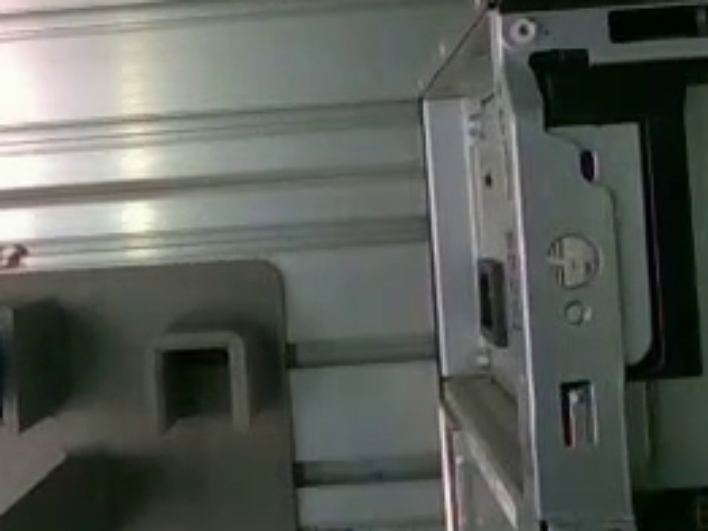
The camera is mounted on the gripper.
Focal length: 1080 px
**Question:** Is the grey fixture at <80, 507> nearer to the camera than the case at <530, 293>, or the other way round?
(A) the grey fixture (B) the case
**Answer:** B

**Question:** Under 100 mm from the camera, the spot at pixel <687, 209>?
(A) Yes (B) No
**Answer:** B

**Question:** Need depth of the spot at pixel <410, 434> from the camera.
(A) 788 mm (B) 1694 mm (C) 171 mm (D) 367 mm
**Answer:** D

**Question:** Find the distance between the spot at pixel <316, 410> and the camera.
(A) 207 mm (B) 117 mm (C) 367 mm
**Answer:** C

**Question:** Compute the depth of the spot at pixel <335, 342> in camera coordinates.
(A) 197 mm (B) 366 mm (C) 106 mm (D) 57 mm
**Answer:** B

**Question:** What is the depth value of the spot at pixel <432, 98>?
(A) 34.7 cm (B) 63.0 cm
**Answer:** A

